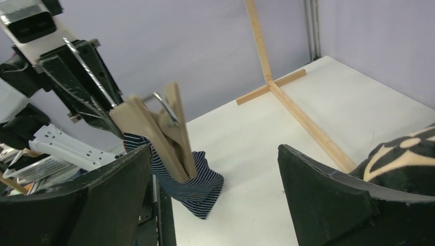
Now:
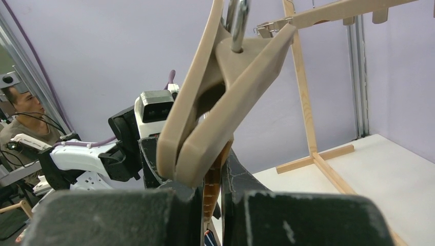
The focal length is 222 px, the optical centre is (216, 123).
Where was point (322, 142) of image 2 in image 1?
[279, 70]
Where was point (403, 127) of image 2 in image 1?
[347, 46]
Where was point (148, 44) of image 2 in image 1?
out of view
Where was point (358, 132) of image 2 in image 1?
[311, 56]
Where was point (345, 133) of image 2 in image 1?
[299, 58]
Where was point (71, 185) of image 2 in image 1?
[31, 146]
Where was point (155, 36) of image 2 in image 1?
out of view
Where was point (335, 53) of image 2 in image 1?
out of view
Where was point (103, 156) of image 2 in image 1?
moved
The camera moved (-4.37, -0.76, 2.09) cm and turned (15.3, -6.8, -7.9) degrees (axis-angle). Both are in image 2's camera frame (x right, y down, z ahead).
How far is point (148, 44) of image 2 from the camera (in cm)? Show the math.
Match in image 1: out of view, so can't triangulate
Depth ≈ 69.6 cm
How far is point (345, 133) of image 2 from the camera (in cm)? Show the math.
Match in image 1: (299, 58)
Lens distortion: small
Corrected for the turn = (299, 58) rotated by (-15.3, 6.8, 7.9) degrees = (331, 131)
Disparity in x = 331 − 345 = -14 px
Pixels from centre = 331 − 216 = 115 px
Depth = (focal length × move right − pixels from centre × move ahead) ÷ disparity = (222 × (-4.37) − 115 × 2.09) ÷ (-14) = (-970.14 − 240.35) ÷ (-14) = -1210.49 ÷ (-14) = 86.5 cm
